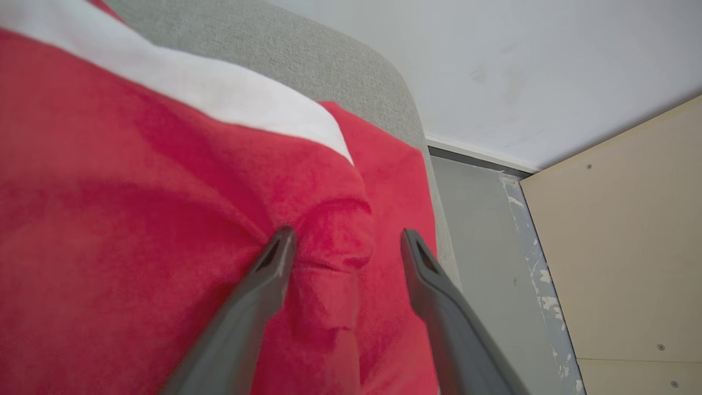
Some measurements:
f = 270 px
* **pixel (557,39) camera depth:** 0.443 meters
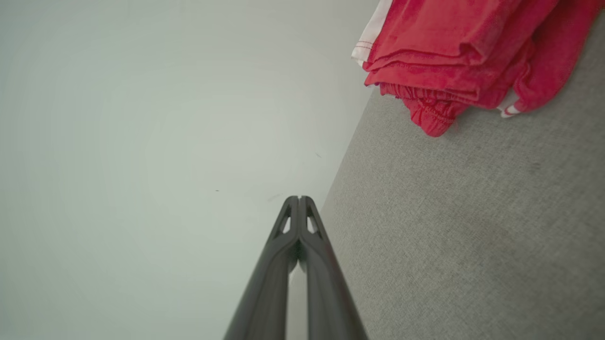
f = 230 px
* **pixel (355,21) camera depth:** 0.477 meters
